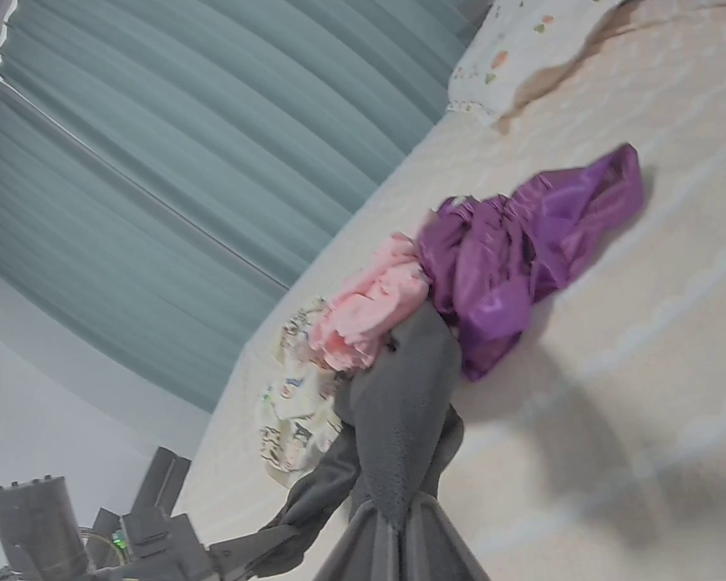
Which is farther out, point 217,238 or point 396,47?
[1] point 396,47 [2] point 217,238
2
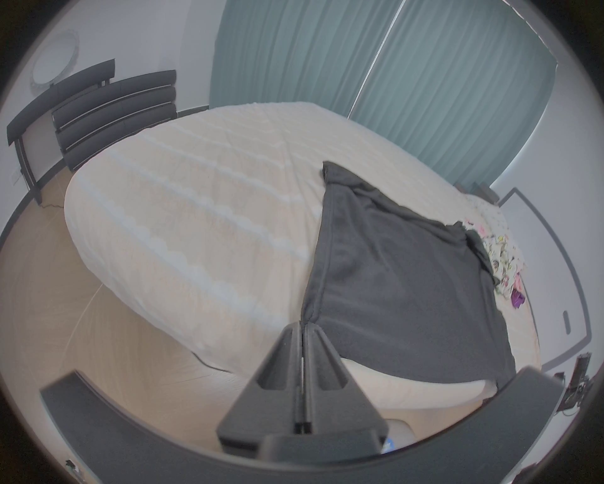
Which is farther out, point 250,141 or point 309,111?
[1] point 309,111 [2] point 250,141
1
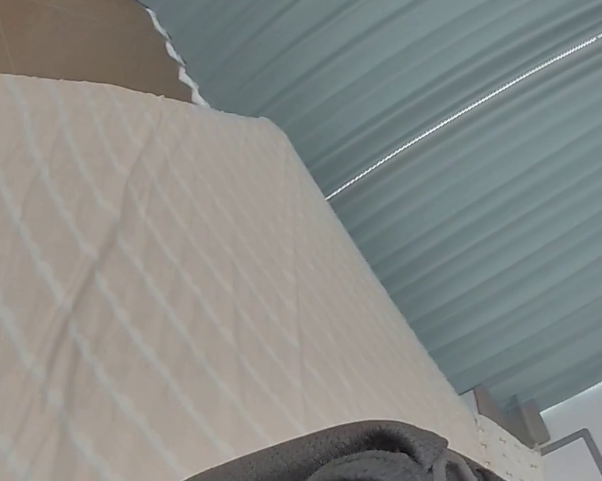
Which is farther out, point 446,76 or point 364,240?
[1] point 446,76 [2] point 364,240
2
